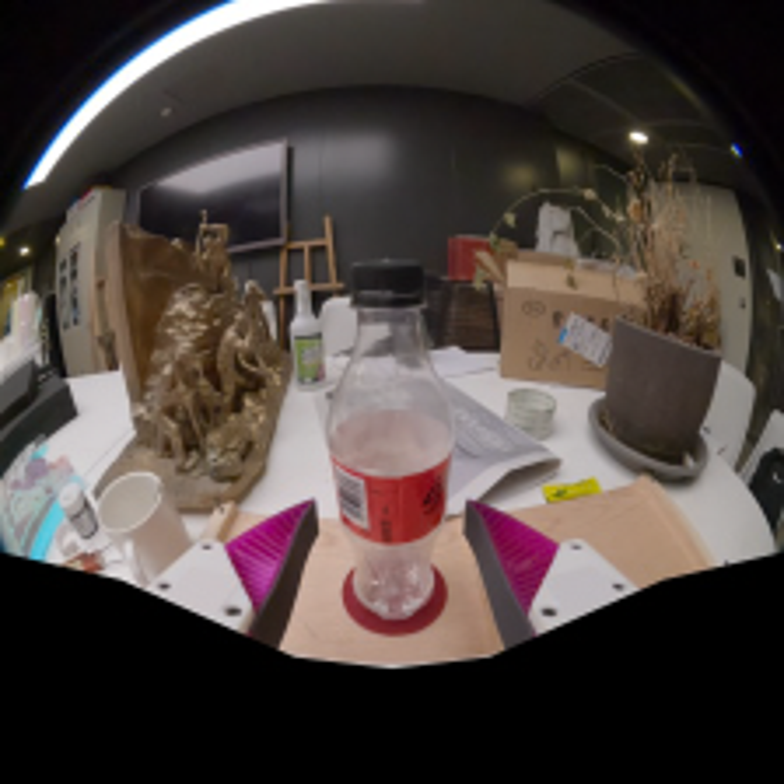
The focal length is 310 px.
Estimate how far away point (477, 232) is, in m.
2.06
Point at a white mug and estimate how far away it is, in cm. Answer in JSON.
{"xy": [159, 533], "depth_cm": 17.8}
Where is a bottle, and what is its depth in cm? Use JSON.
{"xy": [390, 435], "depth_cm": 12.2}
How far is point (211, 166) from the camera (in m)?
1.52
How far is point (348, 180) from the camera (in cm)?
181.8
